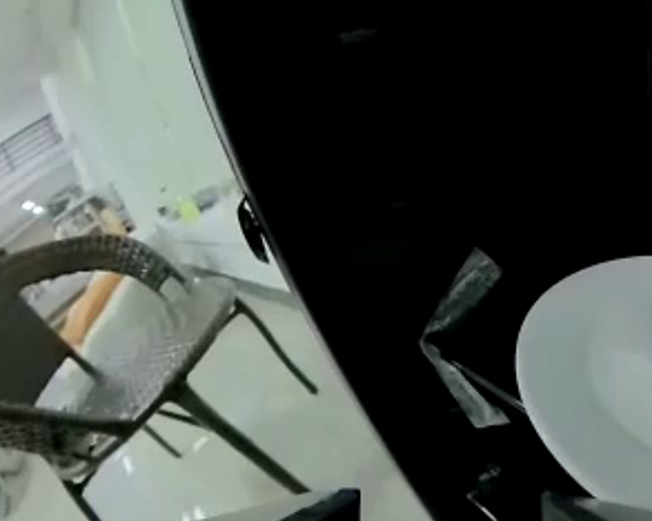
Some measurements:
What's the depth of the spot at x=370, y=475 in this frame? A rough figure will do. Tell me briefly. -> 55 cm, roughly.
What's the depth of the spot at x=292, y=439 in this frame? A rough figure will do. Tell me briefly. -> 73 cm, roughly.
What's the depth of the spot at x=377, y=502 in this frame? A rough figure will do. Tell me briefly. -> 50 cm, roughly.
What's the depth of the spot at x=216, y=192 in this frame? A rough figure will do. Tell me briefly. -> 179 cm, roughly.
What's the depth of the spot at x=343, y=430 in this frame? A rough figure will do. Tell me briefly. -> 68 cm, roughly.
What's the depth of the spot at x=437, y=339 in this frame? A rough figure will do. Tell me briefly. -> 16 cm, roughly.
